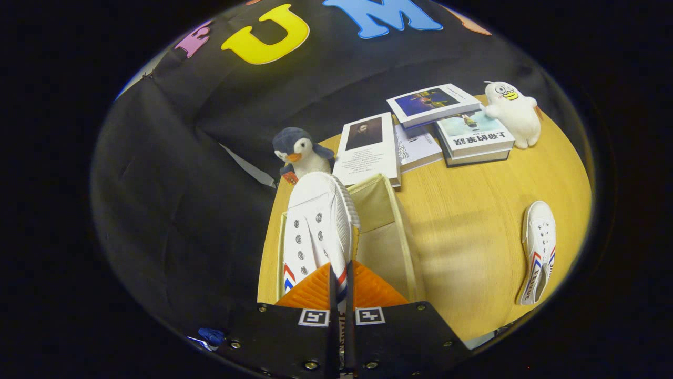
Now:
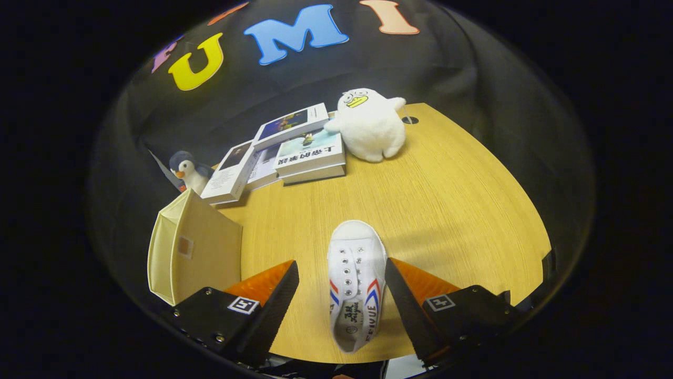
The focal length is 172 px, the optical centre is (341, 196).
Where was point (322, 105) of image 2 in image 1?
[453, 86]
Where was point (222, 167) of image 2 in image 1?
[348, 147]
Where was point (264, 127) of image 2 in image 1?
[395, 102]
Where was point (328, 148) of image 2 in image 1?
[500, 133]
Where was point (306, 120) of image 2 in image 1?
[455, 100]
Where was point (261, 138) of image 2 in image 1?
[408, 114]
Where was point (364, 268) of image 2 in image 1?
[549, 239]
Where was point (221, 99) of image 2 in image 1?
[315, 72]
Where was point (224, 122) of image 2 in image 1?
[321, 98]
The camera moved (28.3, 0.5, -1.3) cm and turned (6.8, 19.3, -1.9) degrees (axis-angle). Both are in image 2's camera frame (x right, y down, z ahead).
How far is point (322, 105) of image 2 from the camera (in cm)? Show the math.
Match in image 1: (453, 86)
Lens distortion: too large to triangulate
Depth by eye ≈ 51.1 cm
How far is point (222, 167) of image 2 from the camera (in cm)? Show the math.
Match in image 1: (348, 147)
Lens distortion: too large to triangulate
Depth by eye ≈ 48.6 cm
